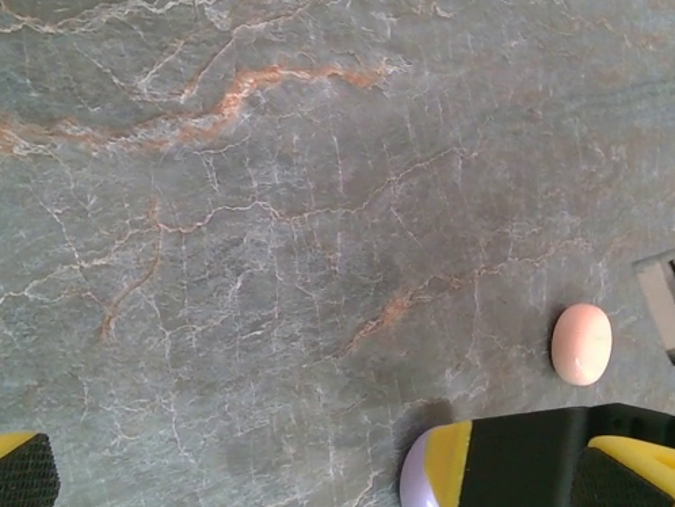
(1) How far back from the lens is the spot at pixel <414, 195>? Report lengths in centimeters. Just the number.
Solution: 24.4
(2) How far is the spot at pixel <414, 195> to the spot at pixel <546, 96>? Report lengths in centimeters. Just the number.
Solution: 13.4
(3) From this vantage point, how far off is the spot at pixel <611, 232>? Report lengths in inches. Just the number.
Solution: 15.2
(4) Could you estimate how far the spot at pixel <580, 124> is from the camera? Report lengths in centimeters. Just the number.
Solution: 35.0
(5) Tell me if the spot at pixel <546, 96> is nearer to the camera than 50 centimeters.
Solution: Yes.
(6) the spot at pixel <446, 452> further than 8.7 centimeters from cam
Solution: Yes.
